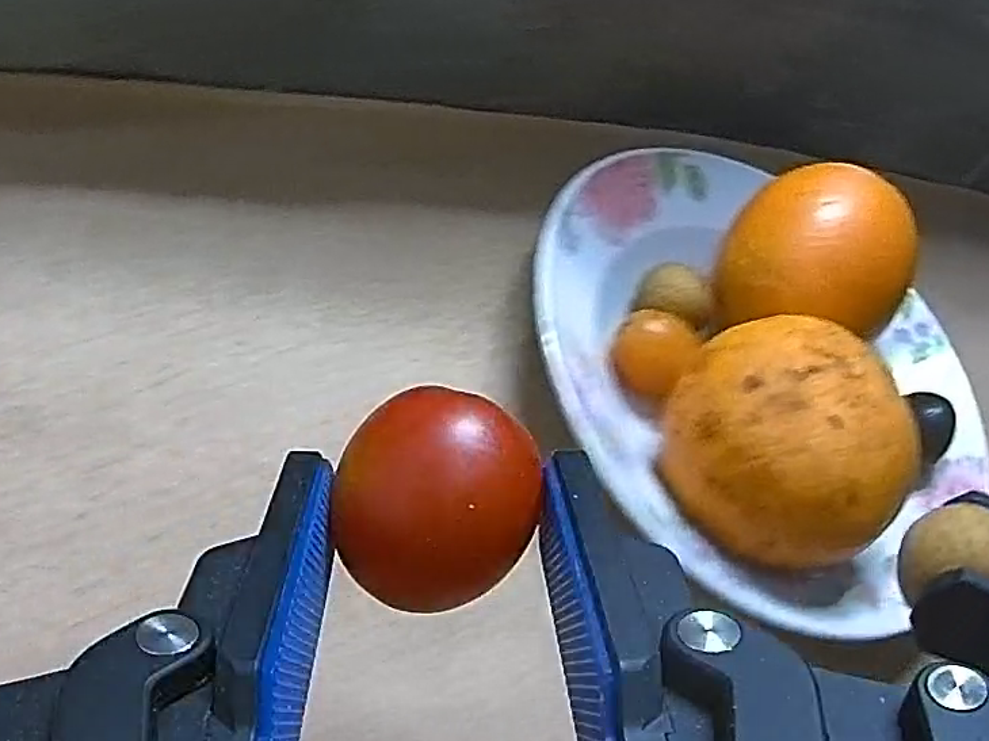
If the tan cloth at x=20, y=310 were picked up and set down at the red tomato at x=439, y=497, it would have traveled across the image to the right.
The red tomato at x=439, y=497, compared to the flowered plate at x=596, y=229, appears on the left side in the image.
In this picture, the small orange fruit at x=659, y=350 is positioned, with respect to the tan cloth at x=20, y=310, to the right.
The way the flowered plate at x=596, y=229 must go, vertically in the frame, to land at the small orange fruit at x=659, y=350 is down.
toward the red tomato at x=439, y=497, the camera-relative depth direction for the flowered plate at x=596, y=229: closer
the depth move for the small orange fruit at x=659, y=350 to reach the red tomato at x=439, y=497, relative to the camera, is closer
